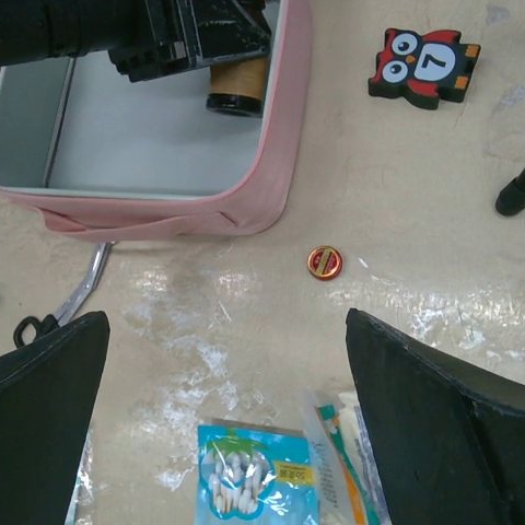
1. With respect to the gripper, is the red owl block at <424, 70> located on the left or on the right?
Hmm, right.
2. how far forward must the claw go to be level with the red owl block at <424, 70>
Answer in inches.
I'd say 9.1 inches.
